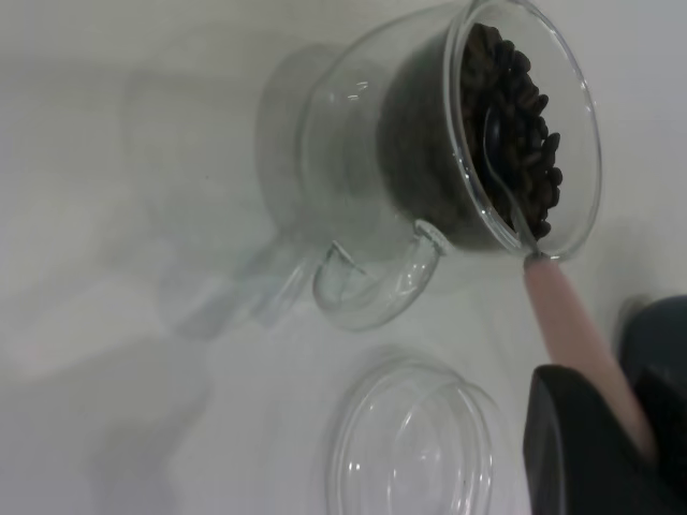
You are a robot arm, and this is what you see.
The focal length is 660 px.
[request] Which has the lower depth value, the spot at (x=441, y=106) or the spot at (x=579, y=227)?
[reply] the spot at (x=441, y=106)
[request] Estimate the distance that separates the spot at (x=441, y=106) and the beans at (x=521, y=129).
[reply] ~5.5 cm
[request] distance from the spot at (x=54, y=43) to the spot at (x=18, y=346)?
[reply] ~8.7 cm
